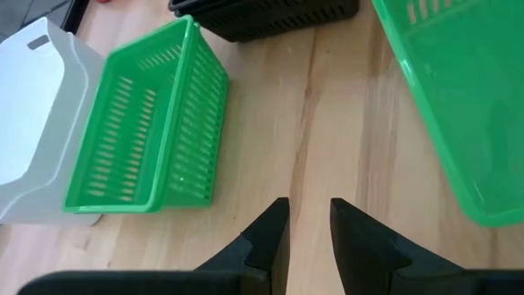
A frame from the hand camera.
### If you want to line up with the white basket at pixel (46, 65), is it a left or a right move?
left

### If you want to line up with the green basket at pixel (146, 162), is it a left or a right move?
left

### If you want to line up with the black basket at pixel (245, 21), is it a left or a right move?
left

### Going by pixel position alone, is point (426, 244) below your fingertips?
yes

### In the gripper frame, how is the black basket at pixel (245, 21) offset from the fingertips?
4.2 cm left, then 8.6 cm up, then 17.1 cm forward

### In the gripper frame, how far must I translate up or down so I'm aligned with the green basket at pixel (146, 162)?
4.2 cm down

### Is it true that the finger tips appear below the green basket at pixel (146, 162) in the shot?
yes

